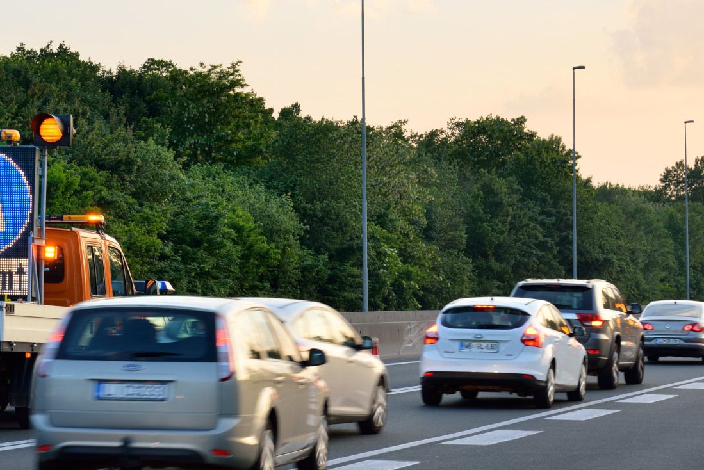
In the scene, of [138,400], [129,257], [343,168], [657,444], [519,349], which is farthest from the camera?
[343,168]

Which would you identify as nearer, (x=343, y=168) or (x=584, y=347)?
(x=584, y=347)

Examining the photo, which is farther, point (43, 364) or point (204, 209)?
point (204, 209)

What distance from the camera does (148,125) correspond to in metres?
78.4

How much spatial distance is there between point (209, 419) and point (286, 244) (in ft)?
176

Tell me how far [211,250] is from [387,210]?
17.3 m

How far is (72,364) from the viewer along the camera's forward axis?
11236mm

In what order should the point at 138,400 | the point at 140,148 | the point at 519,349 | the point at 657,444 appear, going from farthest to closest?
the point at 140,148, the point at 519,349, the point at 657,444, the point at 138,400

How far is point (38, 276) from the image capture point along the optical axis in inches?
708

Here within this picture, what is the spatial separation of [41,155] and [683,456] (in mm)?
7846

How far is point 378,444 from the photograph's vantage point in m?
16.1

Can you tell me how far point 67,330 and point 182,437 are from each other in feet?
3.92

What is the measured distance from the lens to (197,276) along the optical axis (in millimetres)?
57497

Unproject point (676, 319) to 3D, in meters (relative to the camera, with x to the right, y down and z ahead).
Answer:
(7.30, 1.90, 36.31)

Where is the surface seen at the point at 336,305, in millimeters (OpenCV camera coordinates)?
(-662, 3020, 69472)

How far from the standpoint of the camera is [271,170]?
7442 centimetres

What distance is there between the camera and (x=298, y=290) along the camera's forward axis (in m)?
65.9

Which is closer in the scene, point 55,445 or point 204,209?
point 55,445

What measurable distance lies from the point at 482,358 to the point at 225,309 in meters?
10.3

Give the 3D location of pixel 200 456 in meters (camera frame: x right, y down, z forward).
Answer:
(-1.03, 1.51, 10.99)

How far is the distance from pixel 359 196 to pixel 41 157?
53.8m

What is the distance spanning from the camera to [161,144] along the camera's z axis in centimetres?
7538

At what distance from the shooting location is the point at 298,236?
6813cm
